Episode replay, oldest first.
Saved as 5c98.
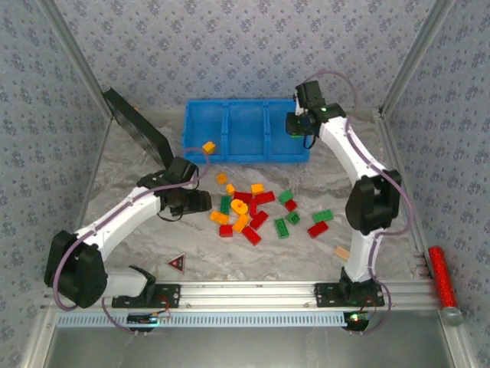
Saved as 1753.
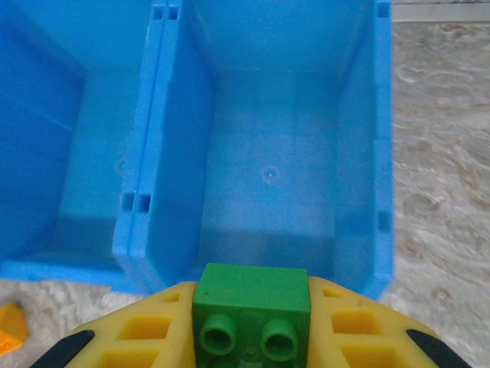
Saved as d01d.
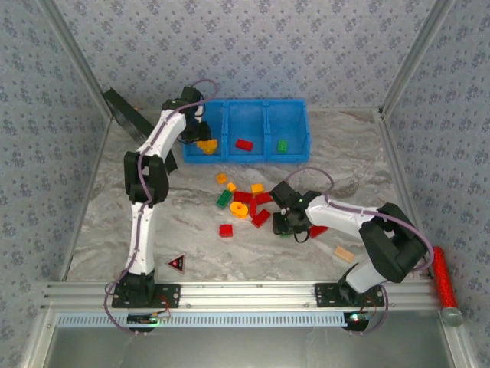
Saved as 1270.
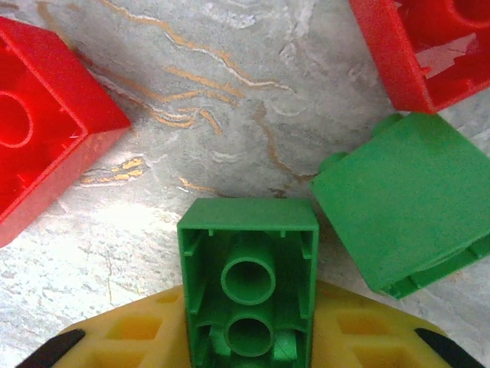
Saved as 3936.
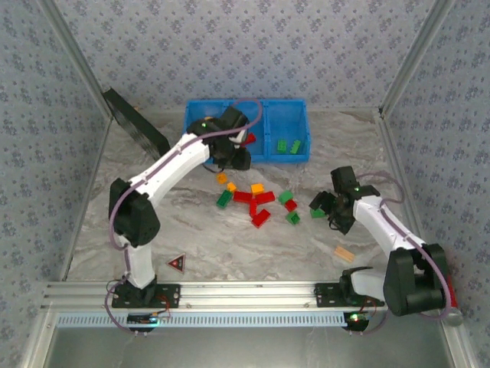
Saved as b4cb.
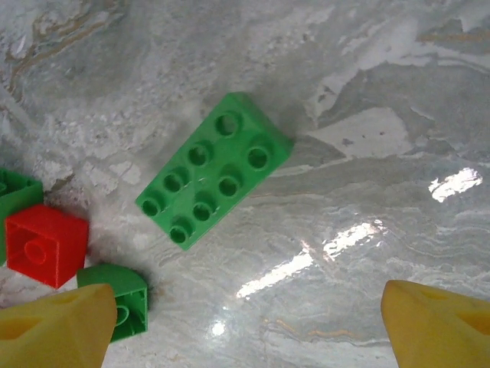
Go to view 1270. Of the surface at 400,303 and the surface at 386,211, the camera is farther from the surface at 400,303.
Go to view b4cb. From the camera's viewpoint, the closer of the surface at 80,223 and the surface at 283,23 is the surface at 283,23.
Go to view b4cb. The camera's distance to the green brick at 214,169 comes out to 0.114 m.
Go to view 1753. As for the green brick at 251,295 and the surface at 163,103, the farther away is the surface at 163,103.
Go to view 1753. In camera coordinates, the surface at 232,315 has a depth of 0.076 m.
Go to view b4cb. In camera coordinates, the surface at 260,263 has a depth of 0.146 m.
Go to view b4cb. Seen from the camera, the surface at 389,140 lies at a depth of 0.114 m.
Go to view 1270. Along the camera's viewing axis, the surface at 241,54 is 0.079 m out.
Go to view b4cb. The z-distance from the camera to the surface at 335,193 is 0.126 m.
